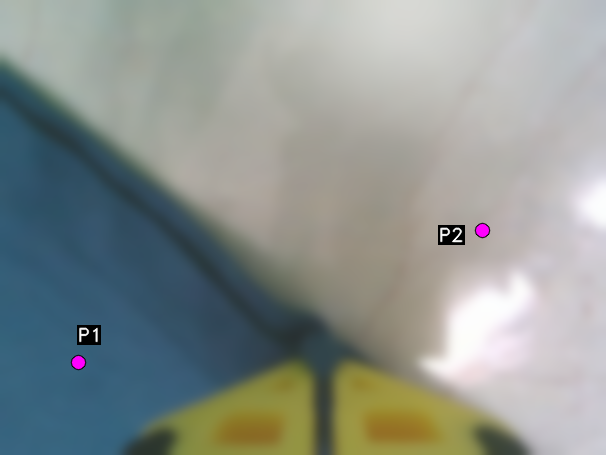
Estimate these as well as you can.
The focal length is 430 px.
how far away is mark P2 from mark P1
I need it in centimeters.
10.2cm
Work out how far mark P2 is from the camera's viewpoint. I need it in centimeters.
7.8cm
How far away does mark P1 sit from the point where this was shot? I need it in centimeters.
11.1cm
